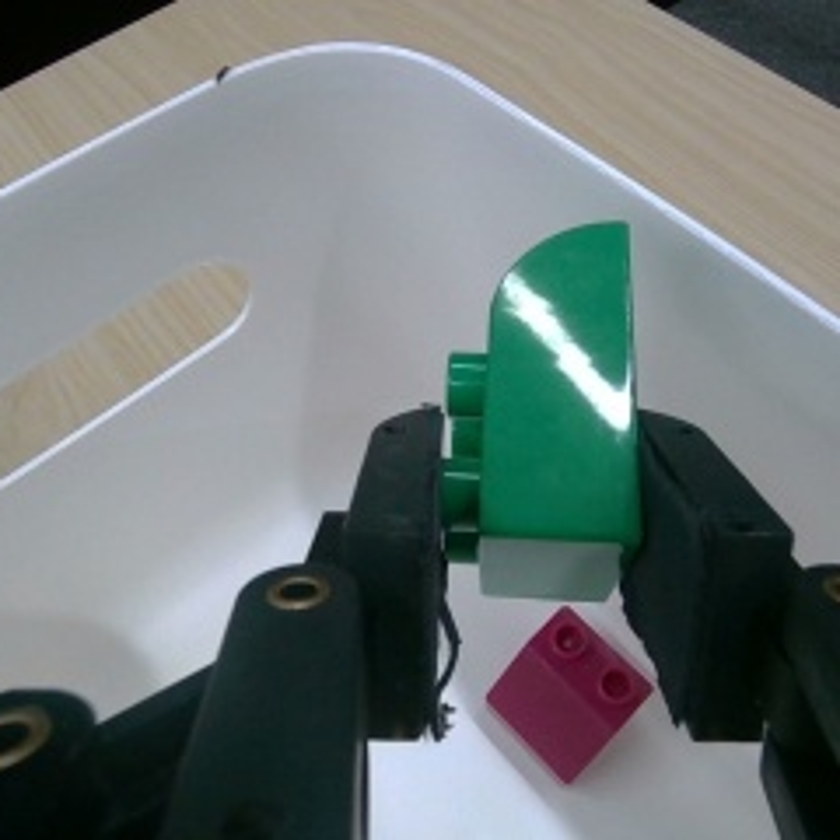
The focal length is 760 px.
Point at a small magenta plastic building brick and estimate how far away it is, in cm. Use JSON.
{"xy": [565, 694], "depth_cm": 19.8}
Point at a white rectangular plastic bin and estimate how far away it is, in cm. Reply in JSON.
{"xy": [344, 173], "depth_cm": 17.2}
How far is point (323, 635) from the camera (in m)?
0.06
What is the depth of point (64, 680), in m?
0.22
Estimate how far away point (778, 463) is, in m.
0.14
